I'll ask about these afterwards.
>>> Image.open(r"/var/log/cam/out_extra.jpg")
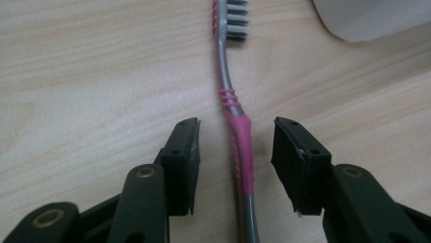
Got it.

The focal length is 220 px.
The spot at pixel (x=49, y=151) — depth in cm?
around 10.3 centimetres
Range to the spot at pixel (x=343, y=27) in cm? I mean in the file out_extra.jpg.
around 11.6 centimetres
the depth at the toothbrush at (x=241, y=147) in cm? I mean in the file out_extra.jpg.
around 10.4 centimetres
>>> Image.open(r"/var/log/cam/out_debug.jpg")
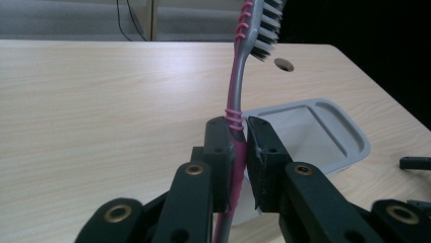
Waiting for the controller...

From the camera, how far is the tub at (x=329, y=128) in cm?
around 21.8 centimetres
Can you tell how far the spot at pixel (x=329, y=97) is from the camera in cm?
around 46.0 centimetres
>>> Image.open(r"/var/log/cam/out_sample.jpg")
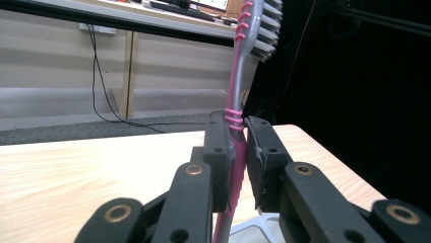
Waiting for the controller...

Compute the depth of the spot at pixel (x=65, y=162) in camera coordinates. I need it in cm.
around 34.2 centimetres
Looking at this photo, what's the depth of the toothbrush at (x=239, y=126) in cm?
around 10.0 centimetres
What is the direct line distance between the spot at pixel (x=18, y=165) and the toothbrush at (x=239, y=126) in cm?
around 37.1 centimetres
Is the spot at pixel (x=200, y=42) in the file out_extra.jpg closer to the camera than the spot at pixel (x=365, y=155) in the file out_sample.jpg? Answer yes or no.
yes
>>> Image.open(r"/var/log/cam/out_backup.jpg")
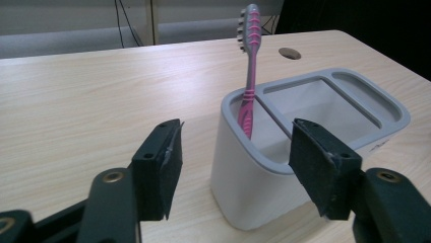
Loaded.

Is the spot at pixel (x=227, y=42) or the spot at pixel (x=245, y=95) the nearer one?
the spot at pixel (x=245, y=95)
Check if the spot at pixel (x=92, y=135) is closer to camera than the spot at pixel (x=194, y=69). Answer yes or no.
yes
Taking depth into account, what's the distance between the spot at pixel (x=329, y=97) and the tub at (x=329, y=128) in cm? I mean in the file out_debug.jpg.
around 27.9 centimetres
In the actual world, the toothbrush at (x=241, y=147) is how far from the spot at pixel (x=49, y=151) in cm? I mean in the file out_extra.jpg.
around 9.0 centimetres
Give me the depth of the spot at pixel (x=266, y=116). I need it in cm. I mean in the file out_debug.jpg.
around 21.8 centimetres
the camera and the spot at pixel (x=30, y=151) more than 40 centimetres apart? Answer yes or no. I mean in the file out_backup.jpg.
no
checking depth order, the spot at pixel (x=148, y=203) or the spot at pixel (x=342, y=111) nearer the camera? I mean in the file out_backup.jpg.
the spot at pixel (x=148, y=203)
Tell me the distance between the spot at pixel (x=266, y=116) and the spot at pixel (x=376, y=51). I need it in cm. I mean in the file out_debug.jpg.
around 118.6 centimetres
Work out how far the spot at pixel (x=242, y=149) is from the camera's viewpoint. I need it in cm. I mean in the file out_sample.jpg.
around 9.9 centimetres
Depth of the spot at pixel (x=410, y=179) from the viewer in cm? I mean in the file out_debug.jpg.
around 36.8 centimetres
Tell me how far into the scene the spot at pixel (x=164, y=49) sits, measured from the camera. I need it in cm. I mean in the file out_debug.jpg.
around 42.0 centimetres
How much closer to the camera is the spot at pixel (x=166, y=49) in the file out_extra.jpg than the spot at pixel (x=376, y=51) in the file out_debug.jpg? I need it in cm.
96.2 centimetres
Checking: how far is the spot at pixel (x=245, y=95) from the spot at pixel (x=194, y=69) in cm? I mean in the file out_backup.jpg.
around 23.1 centimetres
